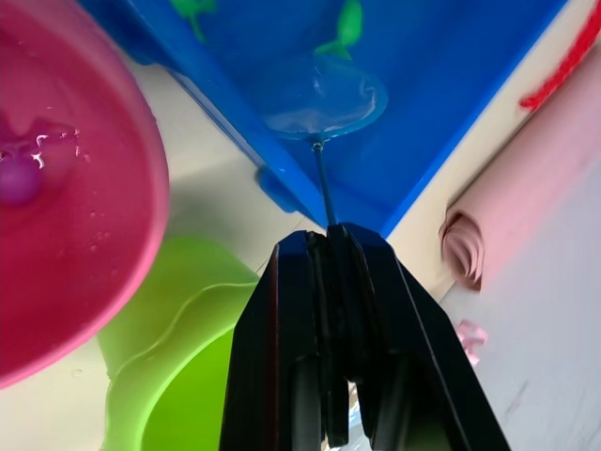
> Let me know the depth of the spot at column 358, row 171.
232 millimeters.
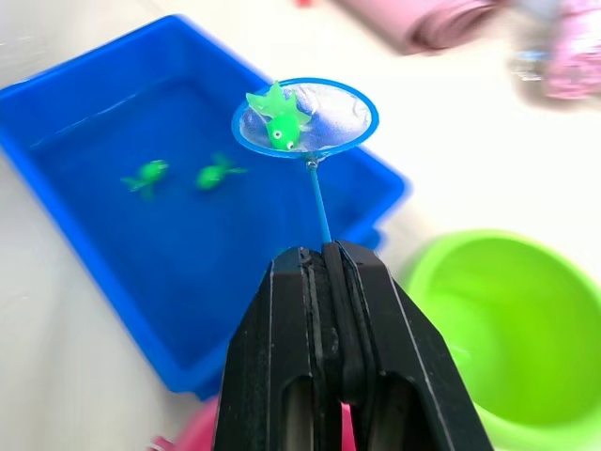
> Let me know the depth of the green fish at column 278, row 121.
193 millimeters.
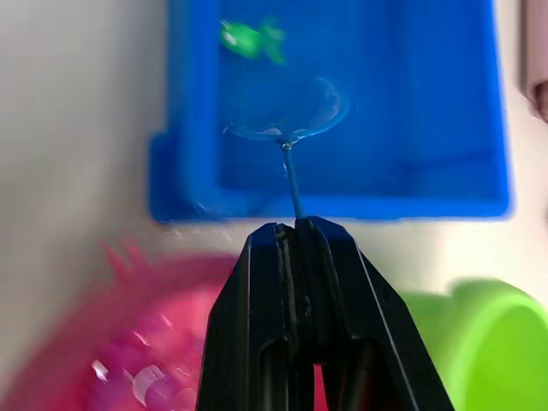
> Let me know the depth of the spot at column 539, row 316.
178 millimeters.
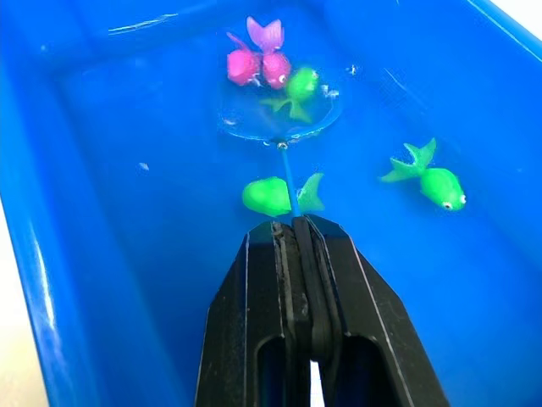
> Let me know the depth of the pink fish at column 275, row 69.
170 millimeters.
